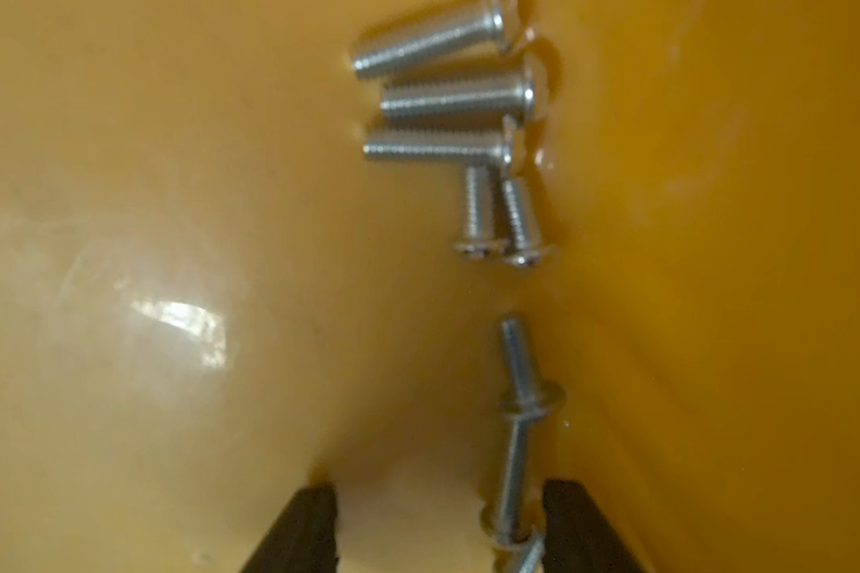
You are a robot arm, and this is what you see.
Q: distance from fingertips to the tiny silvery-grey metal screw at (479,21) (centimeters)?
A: 7.8
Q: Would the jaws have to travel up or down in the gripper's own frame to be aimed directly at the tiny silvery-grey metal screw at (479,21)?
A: up
